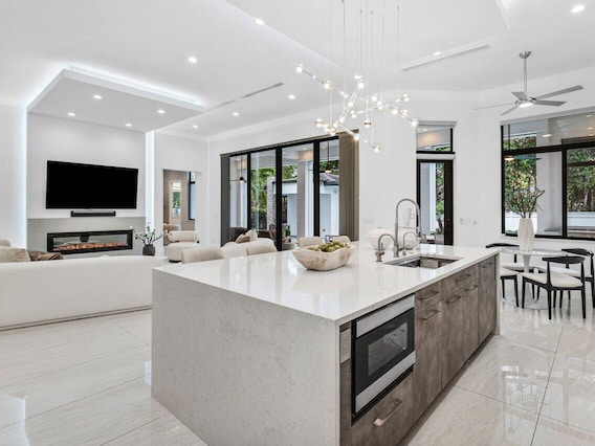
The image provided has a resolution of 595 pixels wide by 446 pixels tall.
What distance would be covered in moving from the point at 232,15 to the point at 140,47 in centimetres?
152

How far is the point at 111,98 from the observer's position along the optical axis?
18.9 ft

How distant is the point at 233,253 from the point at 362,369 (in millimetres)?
3166

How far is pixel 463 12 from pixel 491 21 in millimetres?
384

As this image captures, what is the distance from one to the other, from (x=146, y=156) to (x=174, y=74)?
363cm

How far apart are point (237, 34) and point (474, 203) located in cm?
461

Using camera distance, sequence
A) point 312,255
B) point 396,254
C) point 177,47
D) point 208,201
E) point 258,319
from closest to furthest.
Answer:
point 258,319
point 312,255
point 396,254
point 177,47
point 208,201

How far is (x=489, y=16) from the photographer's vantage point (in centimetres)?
331

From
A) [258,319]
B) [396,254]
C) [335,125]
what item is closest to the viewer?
[258,319]

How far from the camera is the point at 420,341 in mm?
1797

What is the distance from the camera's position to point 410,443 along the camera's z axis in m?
1.74

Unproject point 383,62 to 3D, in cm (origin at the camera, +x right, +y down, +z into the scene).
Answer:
(120, -222, 465)

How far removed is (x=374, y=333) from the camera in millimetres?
1419

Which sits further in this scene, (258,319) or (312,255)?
(312,255)

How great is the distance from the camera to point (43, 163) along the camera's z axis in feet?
22.3

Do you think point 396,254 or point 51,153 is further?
point 51,153

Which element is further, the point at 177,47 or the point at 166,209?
the point at 166,209

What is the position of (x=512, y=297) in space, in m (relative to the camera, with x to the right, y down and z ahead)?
(3.07, 1.07, 4.72)

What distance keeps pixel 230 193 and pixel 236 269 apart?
24.2 feet

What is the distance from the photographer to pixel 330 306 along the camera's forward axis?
1357 mm

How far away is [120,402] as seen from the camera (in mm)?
2199

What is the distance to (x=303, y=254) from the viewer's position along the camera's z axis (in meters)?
2.13

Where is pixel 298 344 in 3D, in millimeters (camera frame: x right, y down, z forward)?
(3, 471, 1310)
